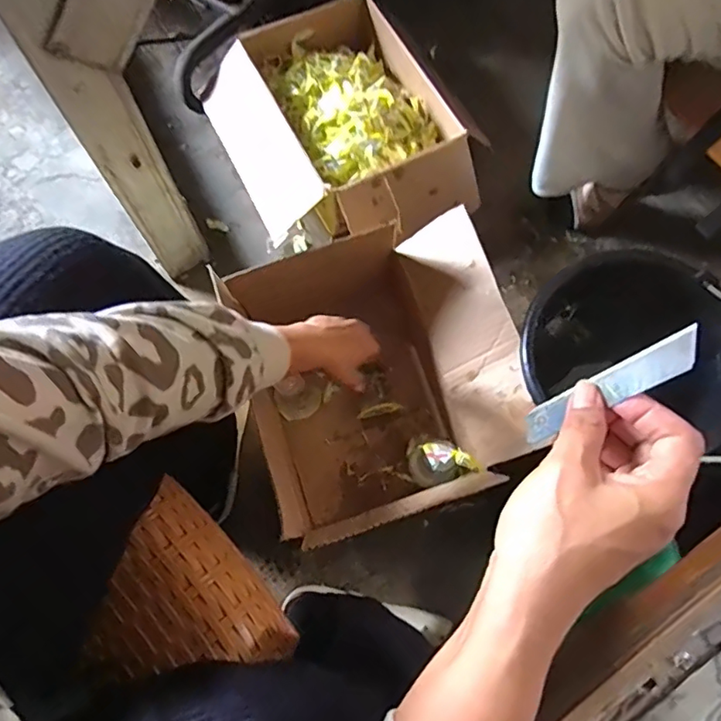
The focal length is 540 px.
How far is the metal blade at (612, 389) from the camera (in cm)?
29.0
